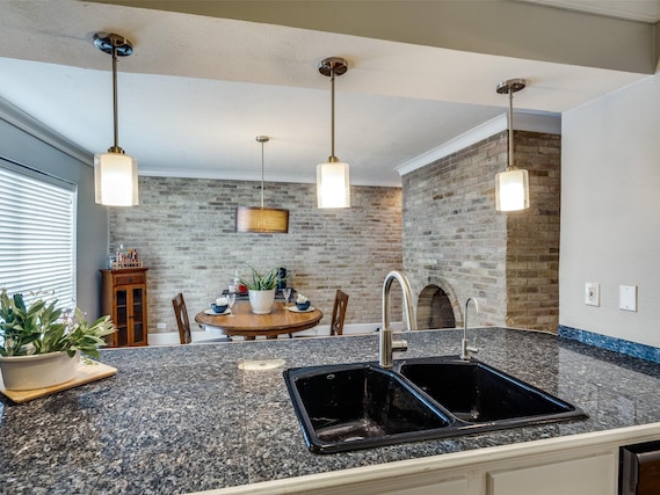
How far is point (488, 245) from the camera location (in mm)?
3112

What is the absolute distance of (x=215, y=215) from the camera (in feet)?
16.6

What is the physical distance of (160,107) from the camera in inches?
104

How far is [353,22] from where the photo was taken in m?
1.20

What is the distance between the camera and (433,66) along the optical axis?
1.42 meters

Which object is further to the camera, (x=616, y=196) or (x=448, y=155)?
(x=448, y=155)

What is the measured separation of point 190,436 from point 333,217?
477cm

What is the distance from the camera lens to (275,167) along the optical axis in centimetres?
469

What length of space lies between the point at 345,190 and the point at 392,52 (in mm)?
583

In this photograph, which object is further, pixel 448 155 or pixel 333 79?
pixel 448 155

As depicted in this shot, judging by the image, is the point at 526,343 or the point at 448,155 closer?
the point at 526,343

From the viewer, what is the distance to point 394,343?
4.44 feet

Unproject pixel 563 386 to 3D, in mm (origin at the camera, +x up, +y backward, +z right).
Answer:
(-472, -1186, 790)

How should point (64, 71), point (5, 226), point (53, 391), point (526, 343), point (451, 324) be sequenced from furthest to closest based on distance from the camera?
point (451, 324)
point (5, 226)
point (64, 71)
point (526, 343)
point (53, 391)

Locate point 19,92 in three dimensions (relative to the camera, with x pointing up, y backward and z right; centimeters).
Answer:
(110, -234, -220)

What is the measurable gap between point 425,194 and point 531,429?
139 inches

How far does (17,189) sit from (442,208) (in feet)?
13.2

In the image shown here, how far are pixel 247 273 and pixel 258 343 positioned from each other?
359 centimetres

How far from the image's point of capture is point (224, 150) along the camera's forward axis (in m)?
3.86

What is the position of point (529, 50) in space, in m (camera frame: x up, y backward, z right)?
(0.77, -1.36, 0.78)

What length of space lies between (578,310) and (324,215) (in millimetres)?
3995

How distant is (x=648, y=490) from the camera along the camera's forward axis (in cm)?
94

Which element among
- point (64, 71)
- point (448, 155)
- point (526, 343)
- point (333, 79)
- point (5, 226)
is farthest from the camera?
point (448, 155)
